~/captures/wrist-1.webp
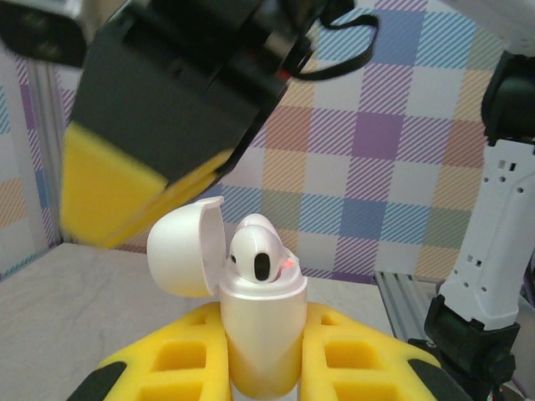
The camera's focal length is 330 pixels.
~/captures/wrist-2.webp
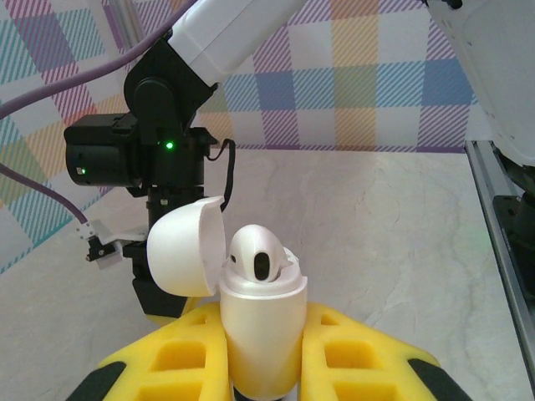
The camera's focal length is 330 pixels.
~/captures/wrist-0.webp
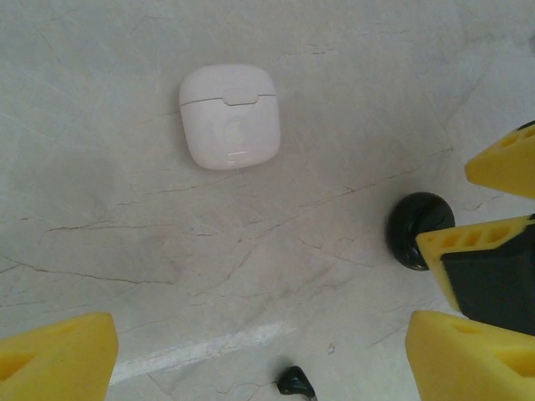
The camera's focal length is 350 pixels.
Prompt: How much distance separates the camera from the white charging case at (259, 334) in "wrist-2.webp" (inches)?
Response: 2.7

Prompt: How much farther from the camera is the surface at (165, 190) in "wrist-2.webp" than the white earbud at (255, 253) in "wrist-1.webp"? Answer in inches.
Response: 9.8

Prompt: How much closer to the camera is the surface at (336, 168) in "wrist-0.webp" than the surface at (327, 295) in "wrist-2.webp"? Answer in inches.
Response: 7.6

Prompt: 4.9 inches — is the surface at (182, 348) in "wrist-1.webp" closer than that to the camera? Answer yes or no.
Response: Yes

